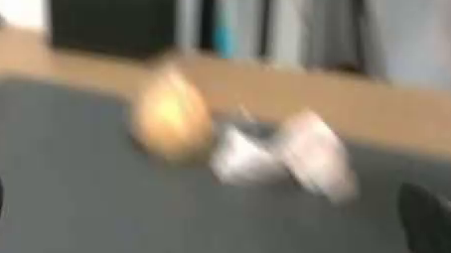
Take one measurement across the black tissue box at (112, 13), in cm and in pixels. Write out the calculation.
True size ≈ 21.6 cm
Edges: (47, 7), (176, 19)
Size in pixels = √((176 − 47)² + (19 − 7)²) = 130 px
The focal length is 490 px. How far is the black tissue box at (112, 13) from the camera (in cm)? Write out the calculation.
Depth = focal length × true size ÷ size in pixels = 490 × 21.6 ÷ 130 = 81.4 cm
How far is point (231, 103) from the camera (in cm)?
62.5
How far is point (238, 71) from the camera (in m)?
0.755
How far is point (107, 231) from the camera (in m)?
0.377
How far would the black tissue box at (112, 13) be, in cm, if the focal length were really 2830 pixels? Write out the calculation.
Depth = focal length × true size ÷ size in pixels = 2830 × 21.6 ÷ 130 = 470.2 cm
